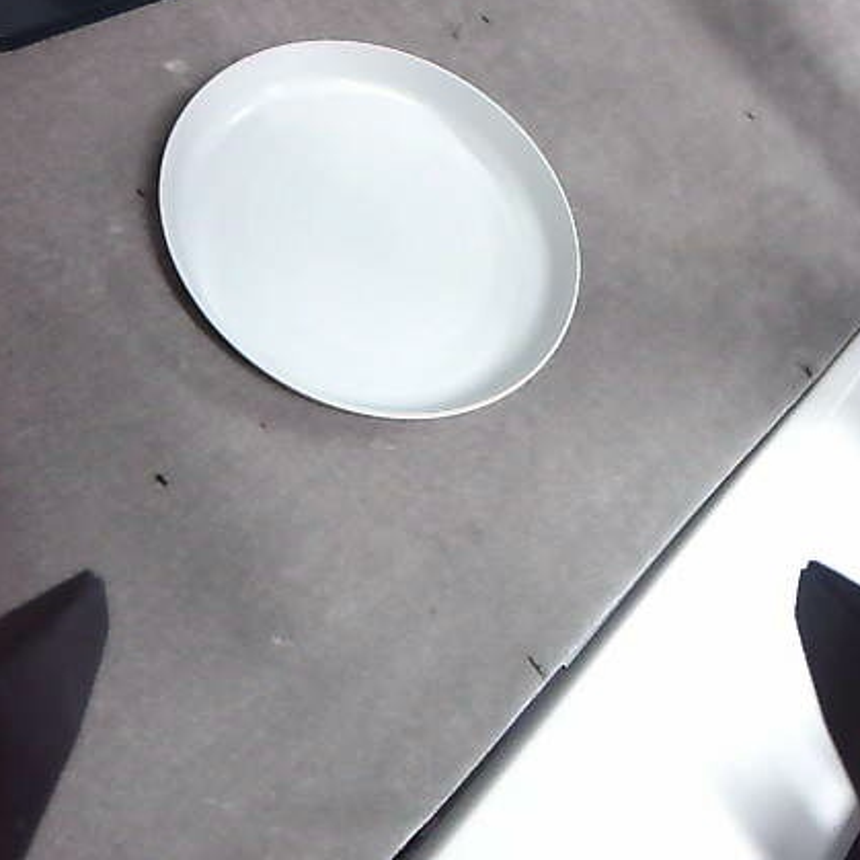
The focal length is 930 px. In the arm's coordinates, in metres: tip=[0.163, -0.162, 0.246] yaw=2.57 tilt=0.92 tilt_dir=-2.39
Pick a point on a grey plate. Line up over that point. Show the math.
Grey plate: pixel (368, 222)
Where the gripper would land: (252, 783)
Offset right in the image ≈ 0.024 m
Offset up in the image ≈ 0.228 m
Image right, in the arm's axes = (cos(yaw), sin(yaw)) = (cos(2.57), sin(2.57)) = (-0.841, 0.541)
Image up, in the arm's axes = (-sin(yaw), cos(yaw)) = (-0.541, -0.841)
Move = offset right × image right + offset up × image up = 0.024 × (-0.841, 0.541) + 0.228 × (-0.541, -0.841) = (-0.144, -0.179) m
Target = tip + move = (0.163, -0.162) + (-0.144, -0.179) = (0.019, -0.341) m
Length of the move = √((-0.144)² + (-0.179)²) = 0.230 m
Already lined up (within 0.02 m)? 0.230 ≥ 0.02, so no
